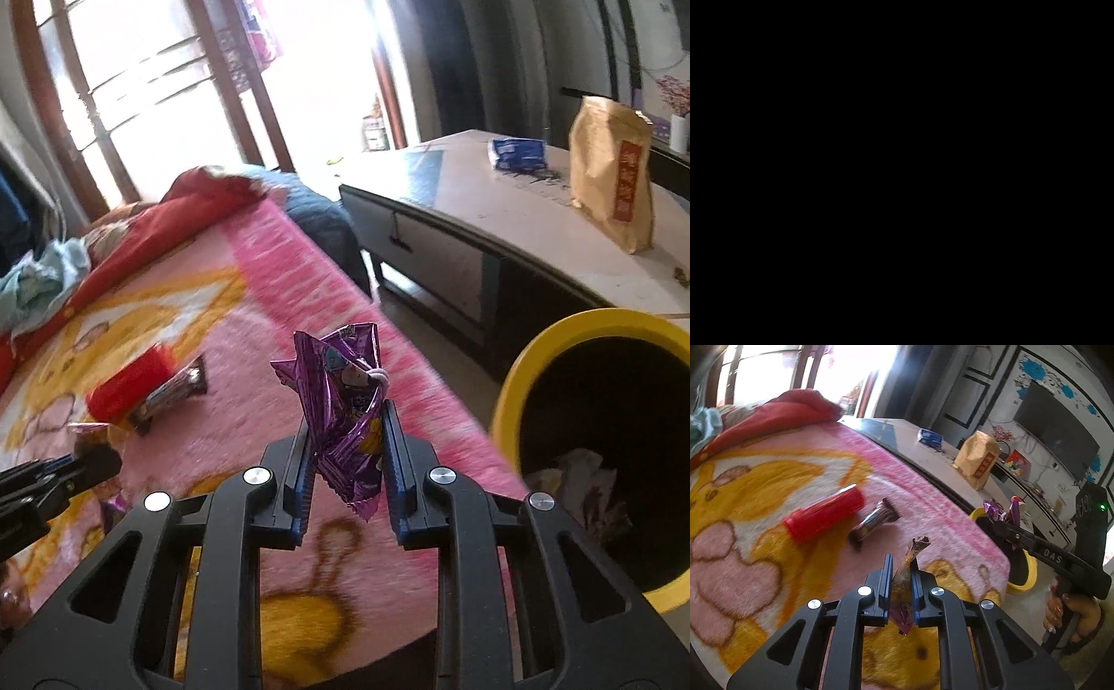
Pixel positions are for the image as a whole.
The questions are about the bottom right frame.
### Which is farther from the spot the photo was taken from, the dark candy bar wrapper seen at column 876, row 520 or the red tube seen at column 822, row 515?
The dark candy bar wrapper

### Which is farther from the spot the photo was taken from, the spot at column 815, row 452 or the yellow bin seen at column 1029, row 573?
The yellow bin seen at column 1029, row 573

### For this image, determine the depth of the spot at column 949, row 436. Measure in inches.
~83.7 inches

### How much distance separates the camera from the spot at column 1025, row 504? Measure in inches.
~27.9 inches

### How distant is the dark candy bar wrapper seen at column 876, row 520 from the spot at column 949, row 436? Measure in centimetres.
~242.5 centimetres

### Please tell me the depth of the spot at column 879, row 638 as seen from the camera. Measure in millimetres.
~109 millimetres

